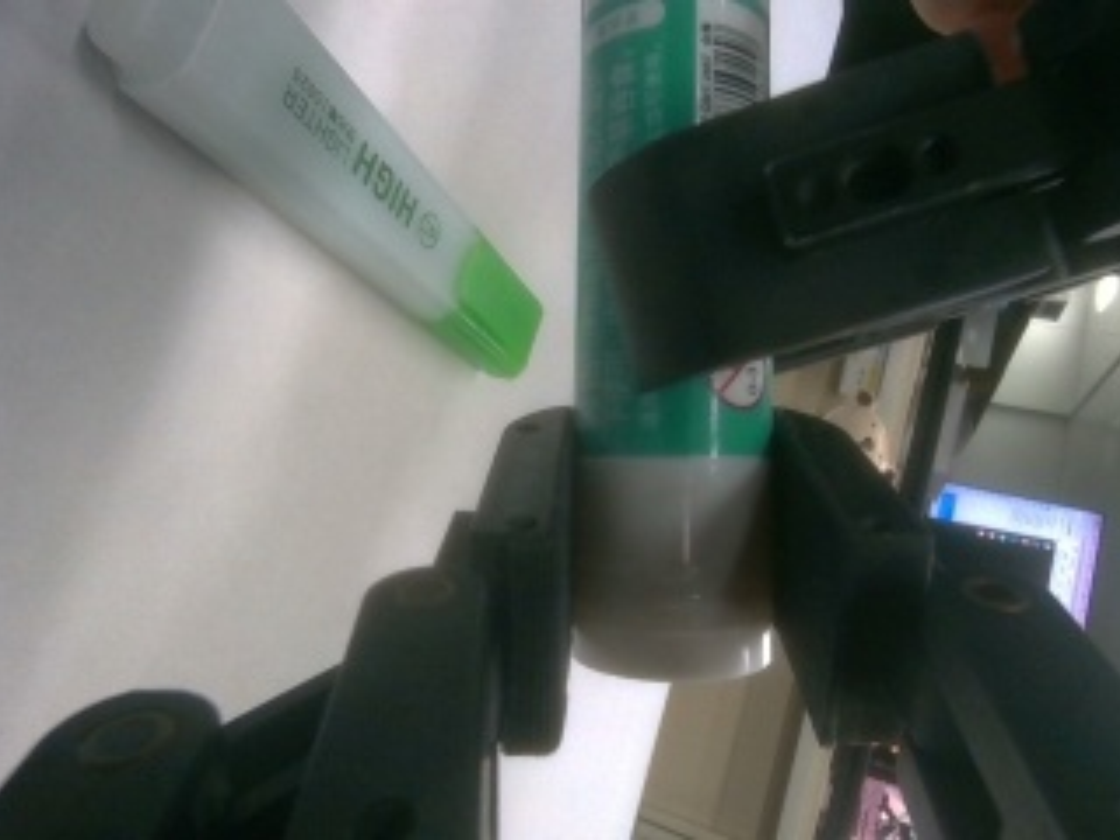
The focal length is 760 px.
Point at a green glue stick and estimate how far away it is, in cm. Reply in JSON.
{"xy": [222, 61], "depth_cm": 10.2}
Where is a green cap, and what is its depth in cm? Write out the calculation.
Position in the image: (491, 323)
Edge pixels: (471, 361), (513, 272)
Size in the image = sqrt((513 - 471)**2 + (361 - 272)**2) = 98 px
True size ~ 2.4 cm
Depth = focal length * true size / size in the image = 760 * 2.4 / 98 = 18.6 cm
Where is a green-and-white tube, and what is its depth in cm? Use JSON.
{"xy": [670, 530], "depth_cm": 7.5}
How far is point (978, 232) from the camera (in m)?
0.067
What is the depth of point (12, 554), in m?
0.103
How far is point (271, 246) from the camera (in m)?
0.133
